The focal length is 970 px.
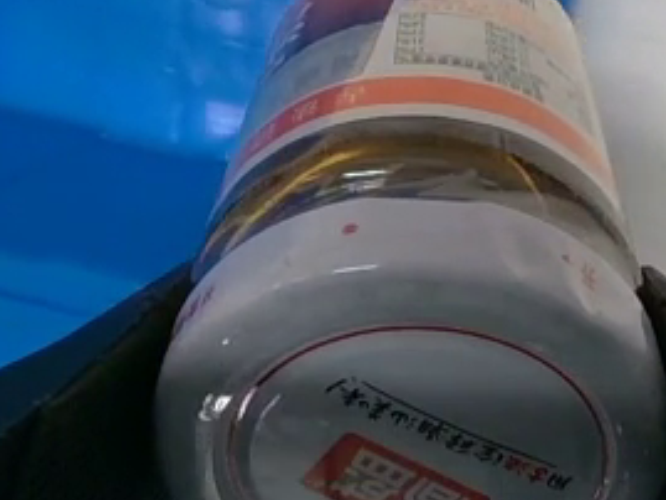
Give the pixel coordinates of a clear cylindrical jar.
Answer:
[414,139]

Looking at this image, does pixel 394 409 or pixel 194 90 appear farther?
pixel 194 90

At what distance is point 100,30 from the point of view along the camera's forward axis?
0.339 m

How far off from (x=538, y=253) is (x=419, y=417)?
22mm

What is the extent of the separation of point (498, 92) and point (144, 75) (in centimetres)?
23.4

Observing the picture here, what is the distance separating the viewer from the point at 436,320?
9.9 cm

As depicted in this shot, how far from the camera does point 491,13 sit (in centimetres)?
14.7

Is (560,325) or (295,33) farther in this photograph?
(295,33)

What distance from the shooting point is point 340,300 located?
10.0cm

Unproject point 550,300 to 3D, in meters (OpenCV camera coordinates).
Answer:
(0.023, 0.005, 0.100)

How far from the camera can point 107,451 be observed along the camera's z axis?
10.7cm

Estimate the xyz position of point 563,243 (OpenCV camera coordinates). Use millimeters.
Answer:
(26, -1, 106)

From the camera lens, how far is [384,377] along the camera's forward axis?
0.104 m

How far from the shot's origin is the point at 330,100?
0.128m

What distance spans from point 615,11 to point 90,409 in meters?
0.246

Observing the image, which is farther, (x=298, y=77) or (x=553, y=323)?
(x=298, y=77)

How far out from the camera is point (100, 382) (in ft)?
0.345

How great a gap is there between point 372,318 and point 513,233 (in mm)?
18
